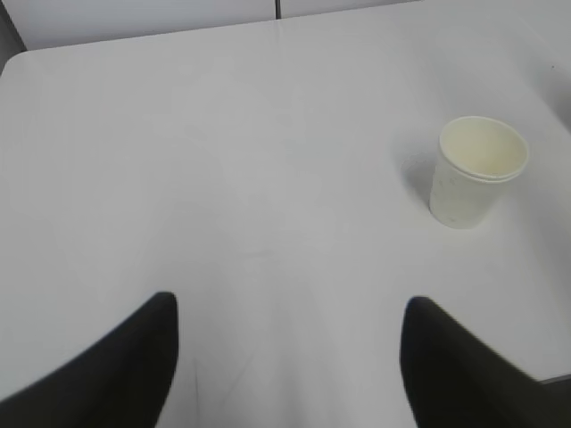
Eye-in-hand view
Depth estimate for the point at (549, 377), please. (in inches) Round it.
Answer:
13 inches
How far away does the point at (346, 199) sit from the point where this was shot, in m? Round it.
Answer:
0.44 meters
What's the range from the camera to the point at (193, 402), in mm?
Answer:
325 millimeters
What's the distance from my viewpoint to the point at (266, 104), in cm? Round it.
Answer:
55 centimeters
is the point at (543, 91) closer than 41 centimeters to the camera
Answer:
no
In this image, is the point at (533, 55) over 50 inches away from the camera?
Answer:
no
